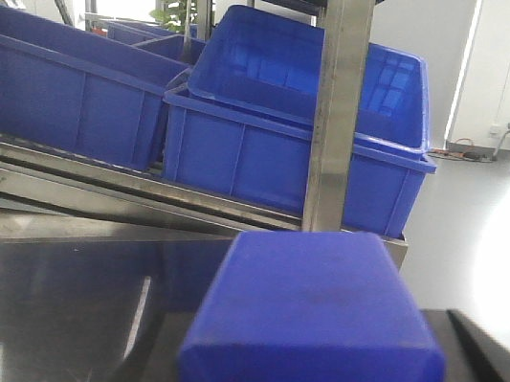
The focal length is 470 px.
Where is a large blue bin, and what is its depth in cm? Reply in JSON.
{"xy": [260, 61], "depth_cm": 106.6}
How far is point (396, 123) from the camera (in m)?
1.102
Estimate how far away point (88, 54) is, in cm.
104.9
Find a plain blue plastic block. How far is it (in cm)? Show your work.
Position in the image: (311, 359)
Edge pixels: (183, 345), (437, 345)
Size in the image = 437 - 183 = 254 px
True size ≈ 3.8 cm
Distance = focal length × true size / size in the image = 470 × 3.8 / 254 = 7.0 cm
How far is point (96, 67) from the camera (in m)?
0.818
